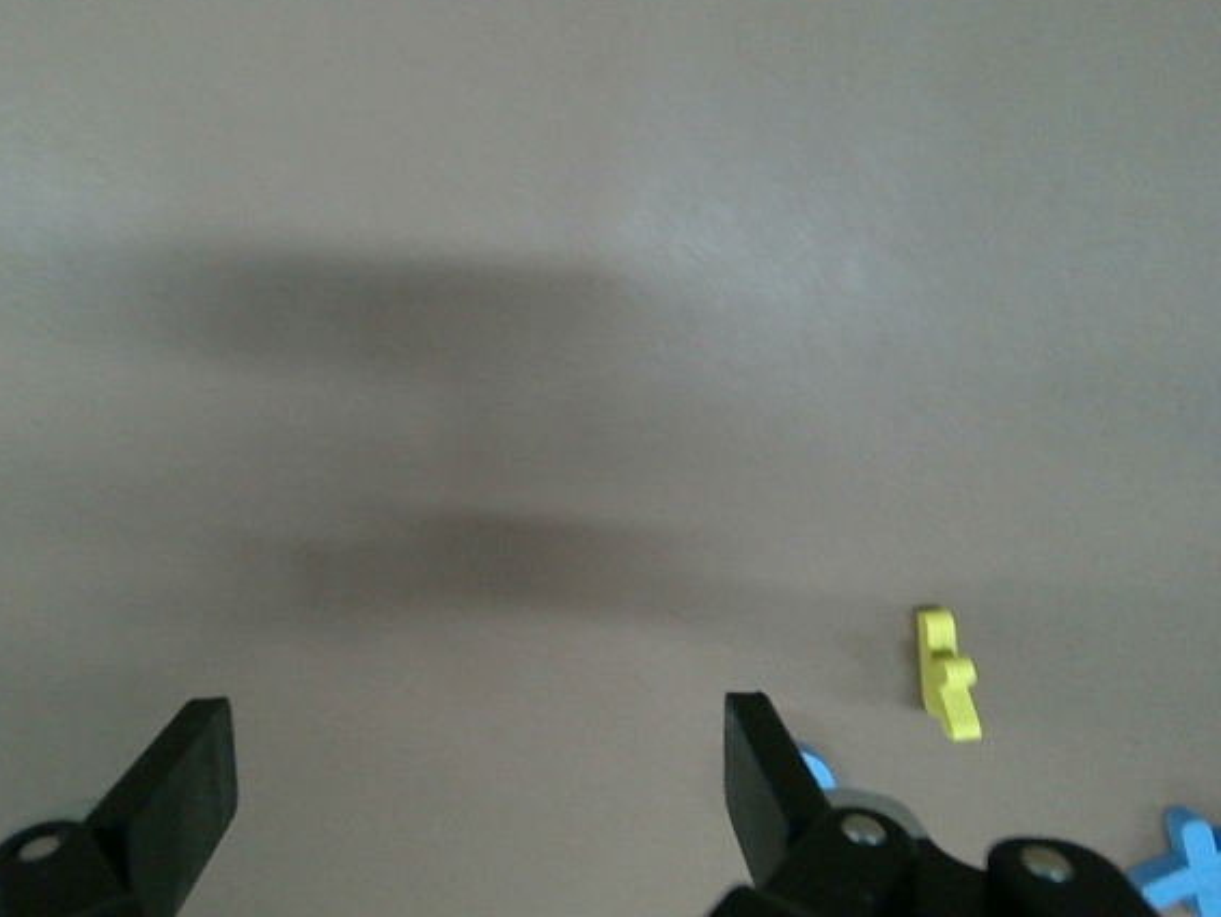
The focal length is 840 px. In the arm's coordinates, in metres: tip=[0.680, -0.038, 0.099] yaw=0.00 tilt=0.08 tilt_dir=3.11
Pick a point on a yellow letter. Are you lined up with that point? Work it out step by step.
Yellow letter: pixel (948, 672)
Spot straight below the gripper: (524, 554)
Error right in the image ≈ 0.127 m
Error up in the image ≈ -0.031 m
Image right, in the arm's axes = (cos(yaw), sin(yaw)) = (cos(0.00), sin(0.00)) = (1.000, 0.000)
Image up, in the arm's axes = (-sin(yaw), cos(yaw)) = (0.000, 1.000)
Move = error right · image right + error up · image up = 0.127 · (1.000, 0.000) + (-0.031) · (0.000, 1.000) = (0.127, -0.031) m
Target = tip + move = (0.680, -0.038) + (0.127, -0.031) = (0.807, -0.069) m
Length of the move = √(0.127² + (-0.031)²) = 0.131 m
Lined up (within 0.02 m)? 0.131 ≥ 0.02, so no
